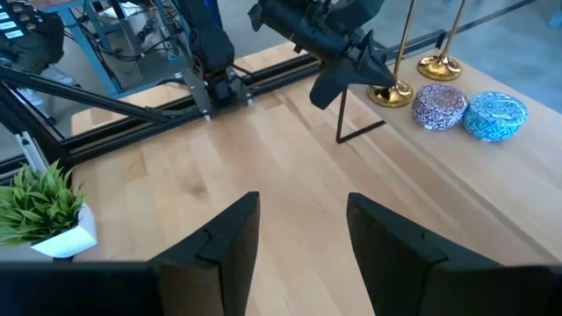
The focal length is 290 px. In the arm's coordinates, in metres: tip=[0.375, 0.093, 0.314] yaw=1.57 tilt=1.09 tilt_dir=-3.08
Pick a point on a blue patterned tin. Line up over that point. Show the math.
Blue patterned tin: at (496, 114)
Spot straight below the gripper: below the picture
Error right in the picture ≈ 0.232 m
Error up in the picture ≈ 0.205 m
Picture right, in the arm's axes = (cos(yaw), sin(yaw)) = (cos(1.57), sin(1.57)) = (0.001, 1.000)
Picture up, in the arm's axes = (-sin(yaw), cos(yaw)) = (-1.000, 0.001)
Move = error right × picture right + error up × picture up = 0.232 × (0.001, 1.000) + 0.205 × (-1.000, 0.001) = (-0.205, 0.232) m
Target = tip + move = (0.375, 0.093) + (-0.205, 0.232) = (0.170, 0.325) m
Length of the move = √((-0.205)² + 0.232²) = 0.310 m
Lined up before moving (within 0.02 m)? 0.310 ≥ 0.02, so no
